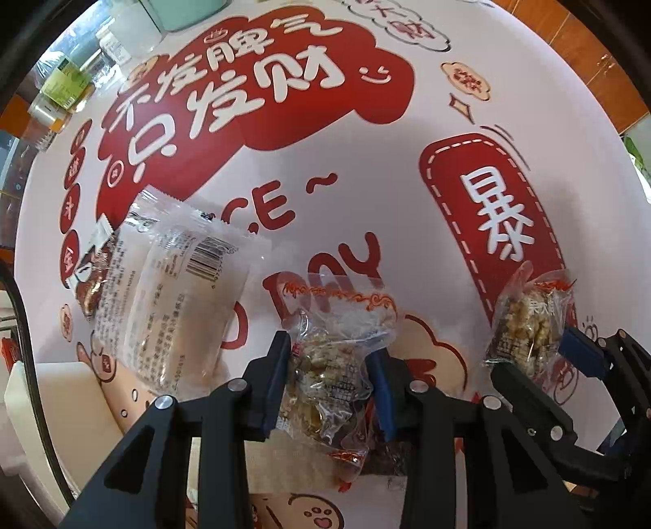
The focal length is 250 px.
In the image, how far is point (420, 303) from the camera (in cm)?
13.5

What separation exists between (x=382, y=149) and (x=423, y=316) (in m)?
0.108

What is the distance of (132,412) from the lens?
13.9 centimetres

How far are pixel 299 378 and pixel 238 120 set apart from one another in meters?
0.180

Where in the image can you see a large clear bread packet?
(175,293)

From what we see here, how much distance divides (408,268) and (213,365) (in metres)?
0.126

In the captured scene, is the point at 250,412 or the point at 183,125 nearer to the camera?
the point at 250,412

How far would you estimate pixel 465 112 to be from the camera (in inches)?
5.75

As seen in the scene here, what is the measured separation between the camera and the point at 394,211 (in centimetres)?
14.1

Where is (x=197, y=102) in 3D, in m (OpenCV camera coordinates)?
(-0.112, -0.154, 0.162)

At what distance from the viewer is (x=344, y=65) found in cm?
15.7

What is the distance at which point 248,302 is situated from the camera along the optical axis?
0.141 m

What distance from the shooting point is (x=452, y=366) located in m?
0.130

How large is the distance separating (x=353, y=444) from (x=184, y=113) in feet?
0.881

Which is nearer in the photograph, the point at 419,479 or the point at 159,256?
the point at 419,479

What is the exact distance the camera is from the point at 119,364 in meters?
0.143

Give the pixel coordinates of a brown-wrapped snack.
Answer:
(92,280)

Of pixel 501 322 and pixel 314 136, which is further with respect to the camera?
pixel 314 136

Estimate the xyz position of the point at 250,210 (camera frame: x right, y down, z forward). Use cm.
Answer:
(-4.6, -4.0, 14.7)
